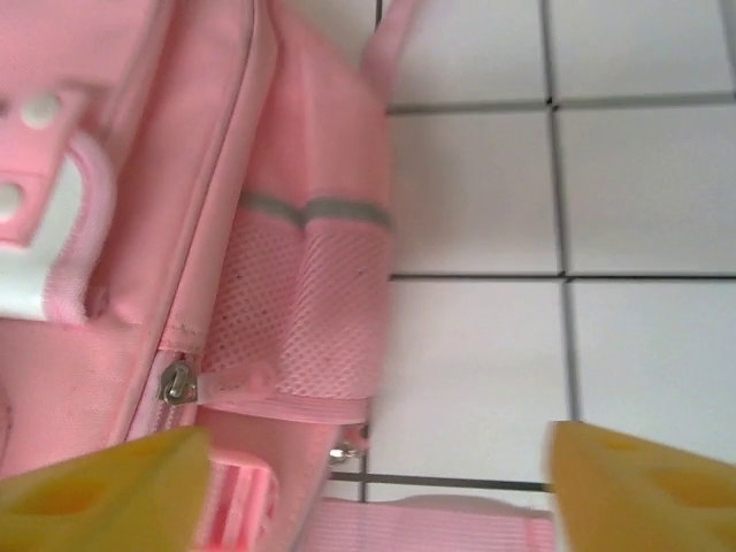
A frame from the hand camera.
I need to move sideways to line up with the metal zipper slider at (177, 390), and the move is 0.06m left.
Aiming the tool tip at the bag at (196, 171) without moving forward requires 0.06m left and 0.03m up.
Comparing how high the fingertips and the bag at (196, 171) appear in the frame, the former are lower.
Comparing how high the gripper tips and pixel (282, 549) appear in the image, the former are higher.
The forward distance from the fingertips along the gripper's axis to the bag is 0.10m.
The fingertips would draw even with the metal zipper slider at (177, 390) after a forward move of 0.04m.
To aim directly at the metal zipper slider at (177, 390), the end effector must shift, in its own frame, down.
